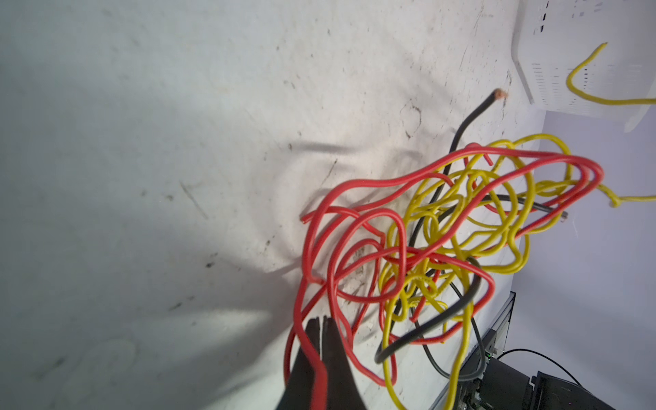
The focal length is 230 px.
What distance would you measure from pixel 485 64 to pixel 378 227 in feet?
0.626

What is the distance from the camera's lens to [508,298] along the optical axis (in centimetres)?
54.0

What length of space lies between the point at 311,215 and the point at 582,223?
27.57 inches

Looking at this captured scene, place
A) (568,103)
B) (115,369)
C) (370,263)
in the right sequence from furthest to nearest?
(568,103) > (370,263) > (115,369)

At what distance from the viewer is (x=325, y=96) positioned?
0.092m

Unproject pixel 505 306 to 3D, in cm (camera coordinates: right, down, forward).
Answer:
(42.4, 22.6, 53.3)

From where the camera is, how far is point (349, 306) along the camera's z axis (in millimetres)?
128

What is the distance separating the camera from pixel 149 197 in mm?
60

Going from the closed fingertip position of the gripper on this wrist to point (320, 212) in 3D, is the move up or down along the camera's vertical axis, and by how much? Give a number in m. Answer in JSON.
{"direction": "up", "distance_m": 0.047}

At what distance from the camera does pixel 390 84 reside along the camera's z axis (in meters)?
0.119

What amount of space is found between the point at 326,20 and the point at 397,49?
49 millimetres

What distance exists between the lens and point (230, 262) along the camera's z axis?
78mm

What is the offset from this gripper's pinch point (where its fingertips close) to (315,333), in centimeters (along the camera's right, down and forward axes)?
(-0.2, 0.0, 0.1)

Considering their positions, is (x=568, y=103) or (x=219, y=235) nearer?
(x=219, y=235)

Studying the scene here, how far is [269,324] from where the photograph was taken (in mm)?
94

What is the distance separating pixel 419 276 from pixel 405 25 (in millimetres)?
124

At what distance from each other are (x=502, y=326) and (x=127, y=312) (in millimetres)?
721

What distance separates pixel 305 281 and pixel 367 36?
104 millimetres

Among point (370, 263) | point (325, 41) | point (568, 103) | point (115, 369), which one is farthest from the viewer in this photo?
point (568, 103)

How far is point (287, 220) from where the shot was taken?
0.296 ft

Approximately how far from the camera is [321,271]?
0.108 metres

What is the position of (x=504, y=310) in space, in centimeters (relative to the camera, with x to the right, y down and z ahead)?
(42.1, 23.3, 53.0)

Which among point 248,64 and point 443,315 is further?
point 443,315

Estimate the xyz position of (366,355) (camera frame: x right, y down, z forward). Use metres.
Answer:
(0.028, 0.091, 0.147)

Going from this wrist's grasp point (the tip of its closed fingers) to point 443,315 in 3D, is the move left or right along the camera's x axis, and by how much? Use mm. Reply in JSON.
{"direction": "right", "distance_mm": 54}

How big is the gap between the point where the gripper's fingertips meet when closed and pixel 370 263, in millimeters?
51

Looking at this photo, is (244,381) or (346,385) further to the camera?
(244,381)
